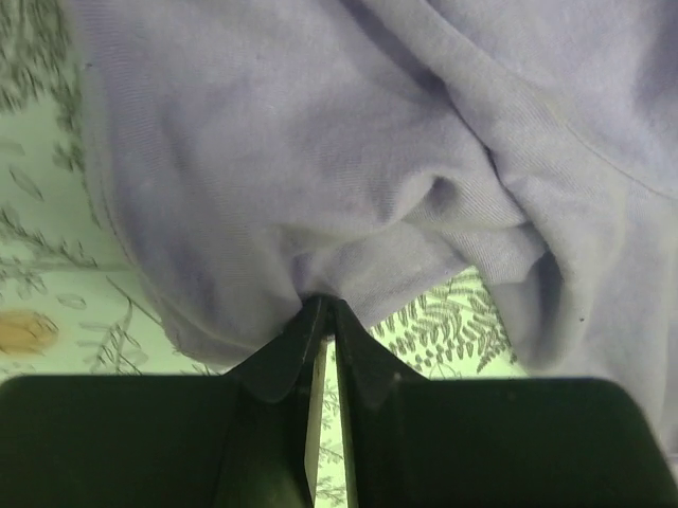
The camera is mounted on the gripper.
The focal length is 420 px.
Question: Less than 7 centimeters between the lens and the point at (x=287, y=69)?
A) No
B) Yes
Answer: A)

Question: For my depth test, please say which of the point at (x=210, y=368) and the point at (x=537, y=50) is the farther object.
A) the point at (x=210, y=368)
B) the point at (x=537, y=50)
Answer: A)

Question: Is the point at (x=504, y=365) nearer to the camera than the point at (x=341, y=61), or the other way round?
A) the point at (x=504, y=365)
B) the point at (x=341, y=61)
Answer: B)

